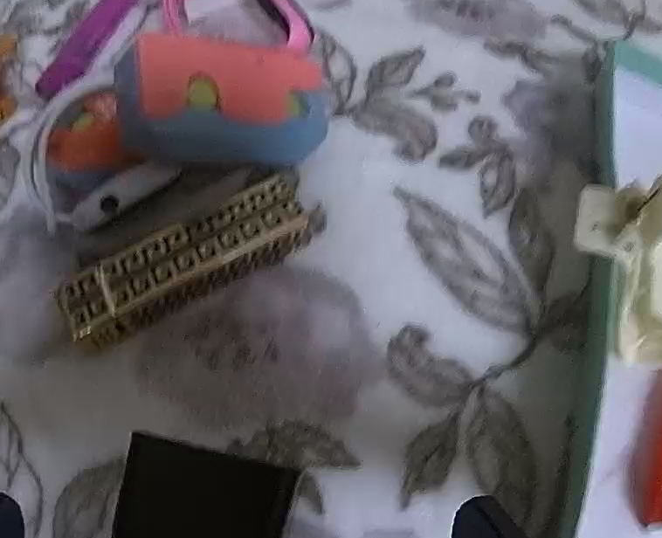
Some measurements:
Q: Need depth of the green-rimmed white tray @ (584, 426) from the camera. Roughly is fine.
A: Around 13 centimeters.
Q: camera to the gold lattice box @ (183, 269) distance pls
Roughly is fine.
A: 15 centimeters or so.
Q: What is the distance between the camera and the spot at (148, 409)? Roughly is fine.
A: Roughly 15 centimeters from the viewpoint.
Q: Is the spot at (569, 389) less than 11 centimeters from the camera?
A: No
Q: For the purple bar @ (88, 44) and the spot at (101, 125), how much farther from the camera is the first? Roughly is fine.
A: It's 4 centimeters deeper.
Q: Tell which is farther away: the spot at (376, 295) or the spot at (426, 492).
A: Farther: the spot at (376, 295)
